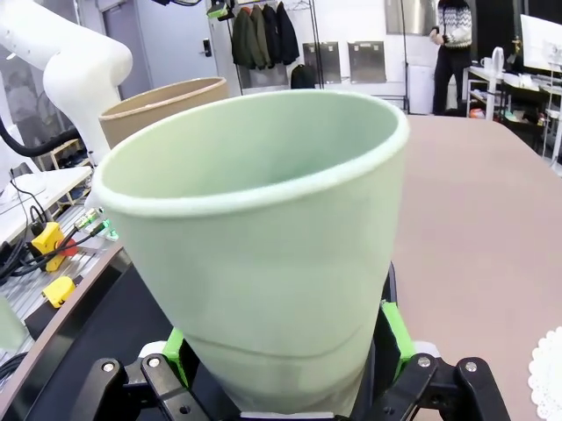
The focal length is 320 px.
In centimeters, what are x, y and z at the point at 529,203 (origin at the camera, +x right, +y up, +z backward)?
(29.3, 2.1, -29.4)

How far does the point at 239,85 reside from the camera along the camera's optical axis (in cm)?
380.9

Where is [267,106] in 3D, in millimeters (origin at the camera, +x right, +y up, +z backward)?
(-5, 41, -109)

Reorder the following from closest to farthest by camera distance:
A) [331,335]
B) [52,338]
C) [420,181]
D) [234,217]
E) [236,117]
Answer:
[234,217], [331,335], [236,117], [52,338], [420,181]

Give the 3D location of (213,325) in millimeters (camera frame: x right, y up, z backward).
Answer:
(-17, -26, -74)

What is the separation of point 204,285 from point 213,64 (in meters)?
3.873

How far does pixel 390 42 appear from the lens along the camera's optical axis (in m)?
3.156

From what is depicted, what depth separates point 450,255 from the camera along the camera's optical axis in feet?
0.826

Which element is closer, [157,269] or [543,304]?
[157,269]

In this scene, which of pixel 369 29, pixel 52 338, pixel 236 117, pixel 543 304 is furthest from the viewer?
pixel 369 29

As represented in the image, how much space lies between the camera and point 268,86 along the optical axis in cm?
380.3

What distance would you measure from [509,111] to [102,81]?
275.1cm

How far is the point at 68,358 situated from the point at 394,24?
3.972 metres

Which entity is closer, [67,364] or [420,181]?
[67,364]

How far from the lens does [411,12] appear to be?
9.456 feet

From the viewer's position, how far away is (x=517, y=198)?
0.305 meters

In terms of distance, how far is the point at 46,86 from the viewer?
0.372 meters

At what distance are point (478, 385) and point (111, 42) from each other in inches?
27.08

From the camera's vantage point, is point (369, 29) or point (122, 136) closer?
point (122, 136)

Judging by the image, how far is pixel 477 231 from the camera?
0.272m

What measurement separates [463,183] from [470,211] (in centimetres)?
6.4

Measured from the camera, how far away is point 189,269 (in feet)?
0.203

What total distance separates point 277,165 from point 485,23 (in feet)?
14.243
